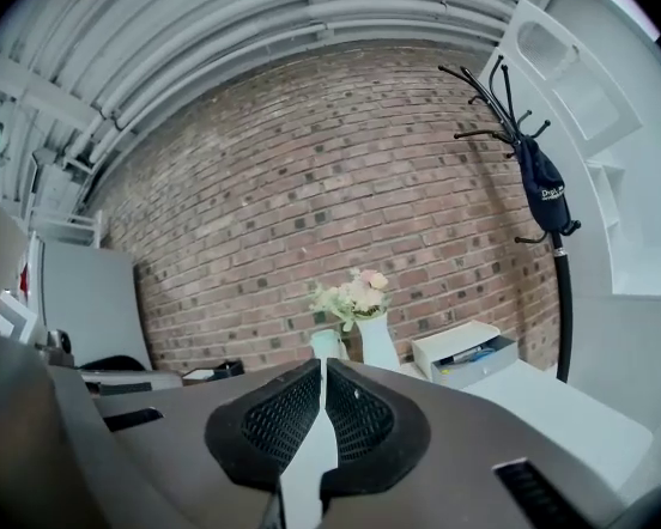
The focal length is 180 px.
range to the spot at (299, 312): 63.7 centimeters
the flowers at (351, 298) depth estimate: 40.8 centimeters
3D dist the spot at (253, 334) to the flowers at (351, 298): 46.8 centimeters
the spot at (353, 180) depth from viewpoint: 65.9 centimeters
depth margin the spot at (206, 132) over the spot at (253, 334): 11.4 centimeters
the spot at (219, 297) depth estimate: 67.1 centimeters
the spot at (264, 111) camera range: 73.1 centimeters
